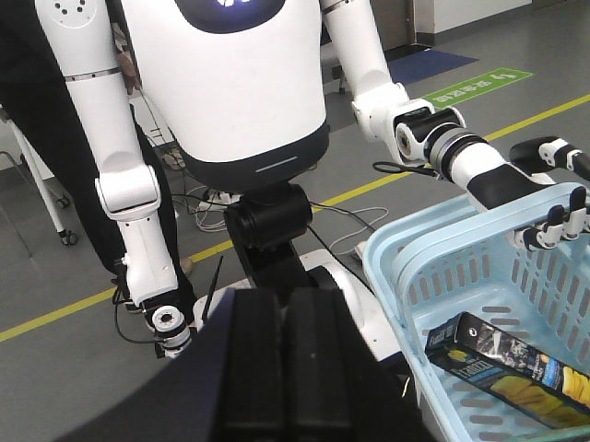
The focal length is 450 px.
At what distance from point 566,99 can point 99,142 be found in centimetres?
297.2

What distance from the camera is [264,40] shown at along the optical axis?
0.674 meters

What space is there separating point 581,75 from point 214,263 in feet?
9.158

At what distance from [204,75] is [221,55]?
0.124 ft

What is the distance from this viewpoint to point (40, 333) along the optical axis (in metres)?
1.801

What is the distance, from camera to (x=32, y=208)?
9.373ft

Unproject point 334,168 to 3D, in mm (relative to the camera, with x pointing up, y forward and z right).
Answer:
(184, 2652, 290)

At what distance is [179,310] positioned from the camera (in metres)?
0.869

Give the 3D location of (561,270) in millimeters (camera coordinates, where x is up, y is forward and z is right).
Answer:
(-79, 514, 311)

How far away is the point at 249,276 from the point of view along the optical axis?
44.38 inches

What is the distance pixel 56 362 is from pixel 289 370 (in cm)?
183.4

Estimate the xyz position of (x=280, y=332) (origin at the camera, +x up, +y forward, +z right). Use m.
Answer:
(-0.029, 0.099, -0.001)

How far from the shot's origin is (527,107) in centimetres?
287.8

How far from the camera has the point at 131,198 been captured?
0.764 metres

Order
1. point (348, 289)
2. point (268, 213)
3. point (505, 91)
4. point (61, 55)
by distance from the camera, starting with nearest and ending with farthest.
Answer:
point (61, 55)
point (268, 213)
point (348, 289)
point (505, 91)

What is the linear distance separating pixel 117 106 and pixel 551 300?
2.197ft

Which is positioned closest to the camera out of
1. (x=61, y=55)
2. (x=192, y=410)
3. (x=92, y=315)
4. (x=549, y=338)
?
(x=192, y=410)

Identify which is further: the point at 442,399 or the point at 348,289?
the point at 348,289

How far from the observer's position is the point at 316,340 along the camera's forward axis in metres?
0.094

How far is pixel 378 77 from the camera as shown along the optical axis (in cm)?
81.1

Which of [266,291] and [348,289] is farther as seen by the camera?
[348,289]

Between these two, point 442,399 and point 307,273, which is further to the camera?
point 307,273

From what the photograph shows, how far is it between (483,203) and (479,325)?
0.407ft
